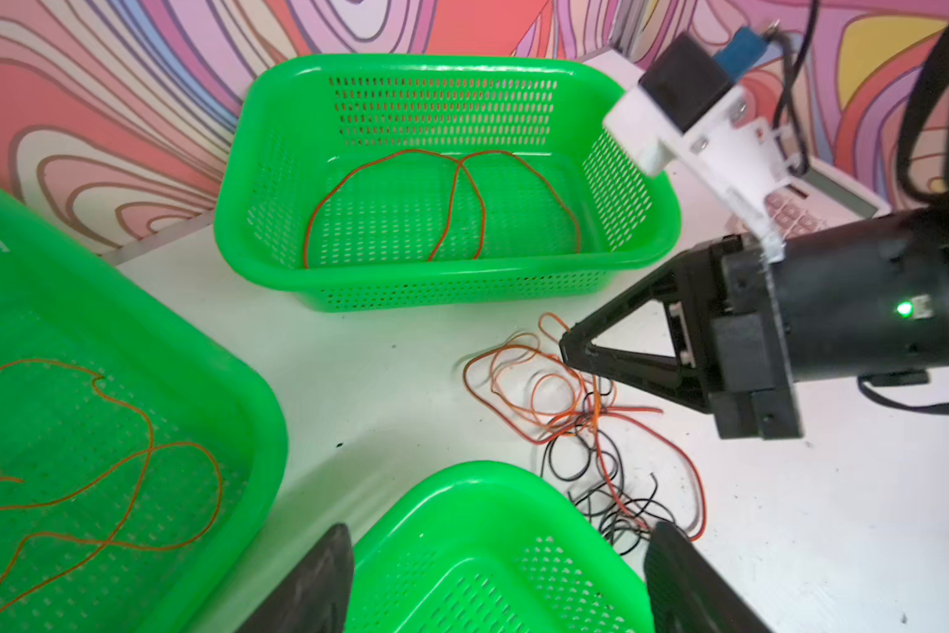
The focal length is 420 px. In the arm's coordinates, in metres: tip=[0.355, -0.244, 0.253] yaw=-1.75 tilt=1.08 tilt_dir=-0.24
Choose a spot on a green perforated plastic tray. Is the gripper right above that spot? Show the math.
Green perforated plastic tray: at (494, 596)
Where the gripper would land: (459, 603)
Error right in the image: about 0.024 m
Error up in the image: about 0.004 m
Image right, in the arm's axes = (cos(yaw), sin(yaw)) = (cos(-1.75), sin(-1.75)) = (-0.178, -0.984)
Image up, in the arm's axes = (-sin(yaw), cos(yaw)) = (0.984, -0.178)
Move = error right * image right + error up * image up = 0.024 * (-0.178, -0.984) + 0.004 * (0.984, -0.178) = (0.000, -0.024) m
Goal = tip + move = (0.355, -0.244) + (0.000, -0.024) = (0.355, -0.268) m
Length of the move = sqrt(0.000^2 + (-0.024)^2) = 0.024 m
Lined up (within 0.02 m)? 0.024 >= 0.02, so no
